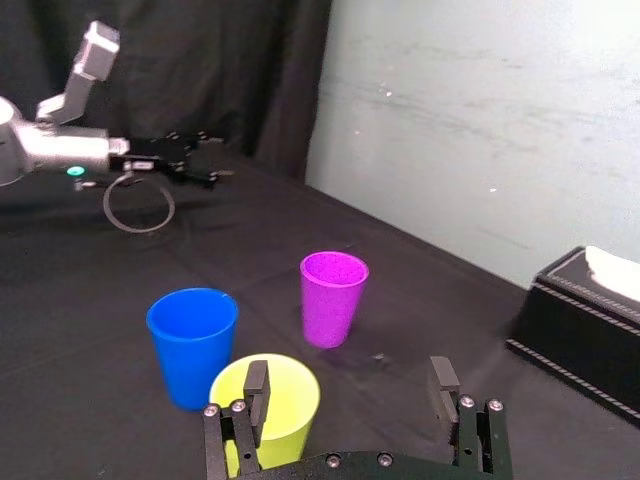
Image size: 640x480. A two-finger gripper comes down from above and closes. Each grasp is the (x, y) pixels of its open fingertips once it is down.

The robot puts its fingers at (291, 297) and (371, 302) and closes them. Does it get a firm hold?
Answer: Yes

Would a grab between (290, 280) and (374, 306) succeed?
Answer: Yes

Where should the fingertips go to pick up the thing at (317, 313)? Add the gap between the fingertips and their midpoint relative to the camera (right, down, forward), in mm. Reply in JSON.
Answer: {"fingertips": [[288, 287], [373, 299]], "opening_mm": 84, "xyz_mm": [7, 46, 388]}

